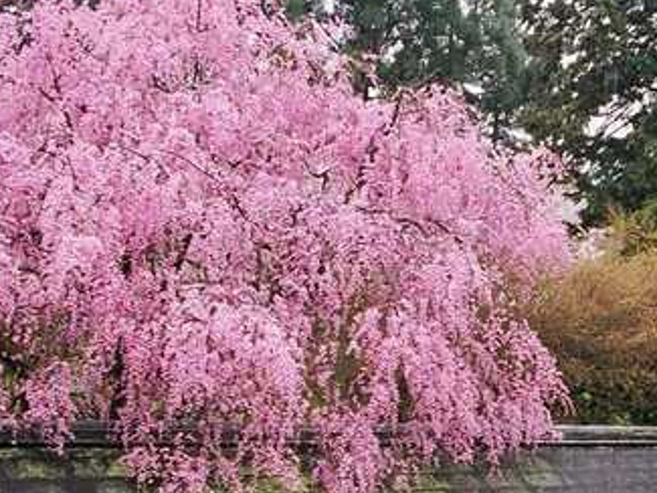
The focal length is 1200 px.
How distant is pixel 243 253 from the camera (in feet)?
40.3

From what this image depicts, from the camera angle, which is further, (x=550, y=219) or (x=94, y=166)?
(x=550, y=219)

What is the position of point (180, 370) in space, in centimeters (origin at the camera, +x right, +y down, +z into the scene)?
(-132, 112, 1080)

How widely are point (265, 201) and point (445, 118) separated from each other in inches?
151

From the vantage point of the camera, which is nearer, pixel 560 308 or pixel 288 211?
pixel 288 211

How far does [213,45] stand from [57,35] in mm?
1724

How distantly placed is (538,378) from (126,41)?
19.2ft

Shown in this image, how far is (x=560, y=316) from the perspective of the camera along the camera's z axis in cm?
1759

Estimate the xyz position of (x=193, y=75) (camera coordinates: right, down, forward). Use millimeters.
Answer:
(-1566, -1972, 14363)

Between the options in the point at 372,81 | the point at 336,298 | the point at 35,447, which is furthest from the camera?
the point at 372,81

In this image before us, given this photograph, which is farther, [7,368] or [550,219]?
[550,219]

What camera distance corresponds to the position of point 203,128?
12.8 meters

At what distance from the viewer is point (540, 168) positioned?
1766cm

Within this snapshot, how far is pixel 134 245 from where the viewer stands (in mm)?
11751

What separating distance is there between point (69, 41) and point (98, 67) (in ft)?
1.90

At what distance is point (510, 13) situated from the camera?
34521 millimetres

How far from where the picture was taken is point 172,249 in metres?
12.1

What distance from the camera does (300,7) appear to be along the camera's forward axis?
31.7 m

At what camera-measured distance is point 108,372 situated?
12024mm

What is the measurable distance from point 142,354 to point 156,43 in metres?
4.13

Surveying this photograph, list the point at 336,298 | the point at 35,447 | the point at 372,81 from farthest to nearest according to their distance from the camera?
the point at 372,81 → the point at 336,298 → the point at 35,447

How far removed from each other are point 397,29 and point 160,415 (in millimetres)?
24050

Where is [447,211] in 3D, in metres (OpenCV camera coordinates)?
(1.36, -0.40, 13.66)
